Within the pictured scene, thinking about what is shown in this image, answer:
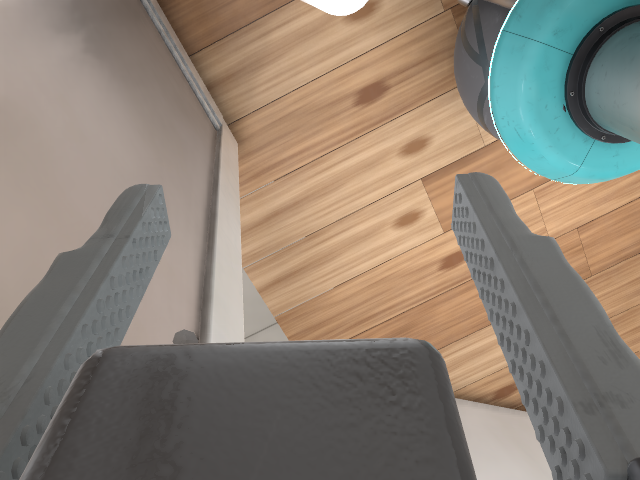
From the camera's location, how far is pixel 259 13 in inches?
44.02

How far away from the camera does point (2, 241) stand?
11.60 inches

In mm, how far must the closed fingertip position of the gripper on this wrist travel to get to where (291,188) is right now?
1110

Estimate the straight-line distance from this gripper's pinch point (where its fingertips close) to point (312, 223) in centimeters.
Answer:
114.5

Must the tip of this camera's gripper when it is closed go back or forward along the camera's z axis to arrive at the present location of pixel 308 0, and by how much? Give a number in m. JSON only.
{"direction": "forward", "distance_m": 0.204}

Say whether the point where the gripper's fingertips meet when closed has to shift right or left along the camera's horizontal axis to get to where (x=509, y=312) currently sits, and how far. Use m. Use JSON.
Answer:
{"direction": "right", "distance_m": 0.040}

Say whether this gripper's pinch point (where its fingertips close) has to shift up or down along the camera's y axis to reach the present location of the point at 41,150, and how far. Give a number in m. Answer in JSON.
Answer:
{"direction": "up", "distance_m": 0.048}

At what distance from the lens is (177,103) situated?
34.70 inches

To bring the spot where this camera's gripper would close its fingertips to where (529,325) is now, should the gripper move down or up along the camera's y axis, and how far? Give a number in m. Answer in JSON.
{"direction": "down", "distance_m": 0.025}

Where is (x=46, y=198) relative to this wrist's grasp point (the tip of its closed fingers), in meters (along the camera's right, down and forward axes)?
(-0.163, -0.015, 0.190)

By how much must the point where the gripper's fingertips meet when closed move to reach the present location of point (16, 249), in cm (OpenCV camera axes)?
(-15.2, 1.5, 13.4)

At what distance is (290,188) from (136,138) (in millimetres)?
686

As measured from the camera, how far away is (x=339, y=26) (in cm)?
114.7

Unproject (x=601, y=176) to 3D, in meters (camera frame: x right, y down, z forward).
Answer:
(0.437, -0.099, 0.919)

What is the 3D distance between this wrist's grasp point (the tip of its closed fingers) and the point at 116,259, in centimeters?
5.9

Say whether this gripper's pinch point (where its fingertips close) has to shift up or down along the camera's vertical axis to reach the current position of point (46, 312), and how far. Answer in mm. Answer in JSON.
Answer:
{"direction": "down", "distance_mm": 23}

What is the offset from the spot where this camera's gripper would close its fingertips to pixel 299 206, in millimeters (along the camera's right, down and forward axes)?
(-42, -63, 1124)

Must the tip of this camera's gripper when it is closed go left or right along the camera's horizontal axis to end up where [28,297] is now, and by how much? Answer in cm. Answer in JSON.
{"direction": "left", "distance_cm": 5.4}

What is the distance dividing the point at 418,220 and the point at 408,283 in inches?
6.41

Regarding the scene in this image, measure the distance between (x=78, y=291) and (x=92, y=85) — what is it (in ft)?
1.58
